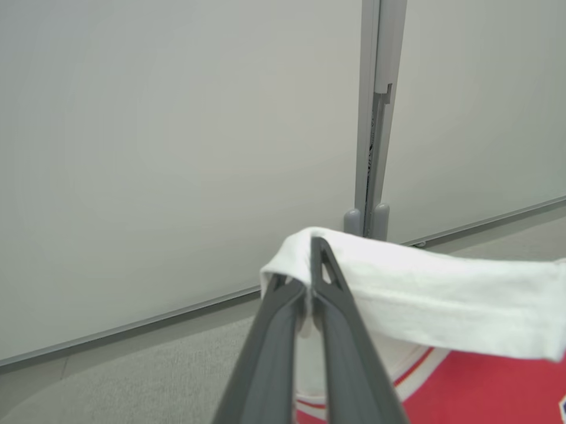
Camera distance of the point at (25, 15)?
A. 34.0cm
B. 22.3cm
A
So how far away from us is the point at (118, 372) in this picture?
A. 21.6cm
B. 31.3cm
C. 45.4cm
B
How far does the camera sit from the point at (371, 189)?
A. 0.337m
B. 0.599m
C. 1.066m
B
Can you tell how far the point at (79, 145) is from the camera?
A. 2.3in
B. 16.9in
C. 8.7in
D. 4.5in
B
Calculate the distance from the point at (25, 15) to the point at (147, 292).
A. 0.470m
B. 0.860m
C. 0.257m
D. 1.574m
A
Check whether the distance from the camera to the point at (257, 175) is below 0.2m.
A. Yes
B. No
B
